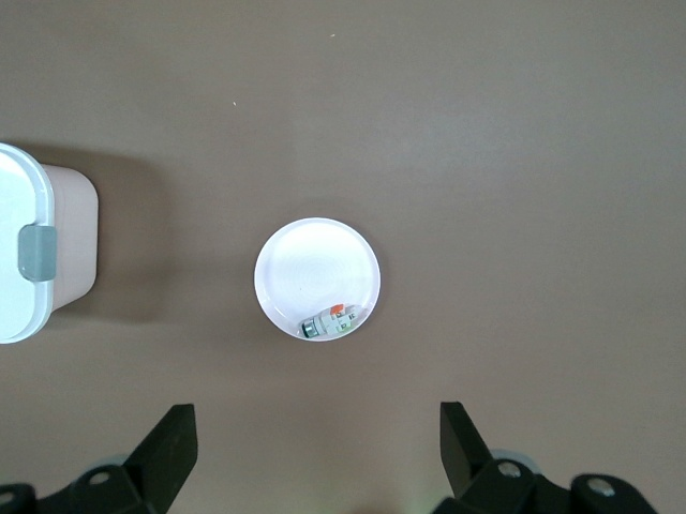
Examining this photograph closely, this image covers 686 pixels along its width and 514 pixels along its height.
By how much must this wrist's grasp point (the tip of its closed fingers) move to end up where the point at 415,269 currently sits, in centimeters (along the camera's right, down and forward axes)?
(11.4, -4.4, 45.4)

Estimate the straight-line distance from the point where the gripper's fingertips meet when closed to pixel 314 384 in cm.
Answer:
50.8

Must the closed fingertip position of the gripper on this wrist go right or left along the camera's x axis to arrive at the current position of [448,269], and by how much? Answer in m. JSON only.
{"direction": "right", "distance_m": 0.164}

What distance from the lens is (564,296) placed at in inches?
24.25

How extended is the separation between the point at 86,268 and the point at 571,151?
714 millimetres

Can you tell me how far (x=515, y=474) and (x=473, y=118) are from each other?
561mm

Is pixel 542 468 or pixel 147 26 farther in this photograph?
pixel 542 468

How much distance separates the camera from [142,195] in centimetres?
61.5

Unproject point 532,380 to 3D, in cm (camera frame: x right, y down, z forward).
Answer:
(28.8, 18.9, 63.7)

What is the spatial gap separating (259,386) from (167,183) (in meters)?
0.341

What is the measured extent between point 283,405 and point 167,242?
12.23 inches

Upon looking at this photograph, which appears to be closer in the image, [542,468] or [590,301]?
[590,301]

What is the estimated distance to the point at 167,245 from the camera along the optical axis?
62.6 centimetres

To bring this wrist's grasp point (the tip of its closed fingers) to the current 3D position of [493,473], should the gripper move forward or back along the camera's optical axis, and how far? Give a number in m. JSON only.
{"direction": "back", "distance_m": 0.061}

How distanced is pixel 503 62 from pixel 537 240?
10.05 inches

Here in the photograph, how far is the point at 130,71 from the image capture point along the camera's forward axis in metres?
0.589

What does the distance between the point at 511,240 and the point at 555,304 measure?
12.0 centimetres

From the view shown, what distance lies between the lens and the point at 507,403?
25.37 inches

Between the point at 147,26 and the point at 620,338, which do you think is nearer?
the point at 147,26

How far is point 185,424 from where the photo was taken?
139 mm

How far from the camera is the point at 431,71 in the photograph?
57.5 cm

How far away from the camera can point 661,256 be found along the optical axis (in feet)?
1.975

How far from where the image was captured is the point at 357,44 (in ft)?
1.879

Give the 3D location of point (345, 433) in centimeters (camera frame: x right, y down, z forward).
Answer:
(0.0, 27.9, 66.2)

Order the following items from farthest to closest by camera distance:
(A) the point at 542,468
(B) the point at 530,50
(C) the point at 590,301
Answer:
1. (A) the point at 542,468
2. (C) the point at 590,301
3. (B) the point at 530,50

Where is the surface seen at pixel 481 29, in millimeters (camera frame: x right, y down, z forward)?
(187, -315, 564)

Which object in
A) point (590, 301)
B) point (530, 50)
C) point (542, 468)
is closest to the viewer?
point (530, 50)
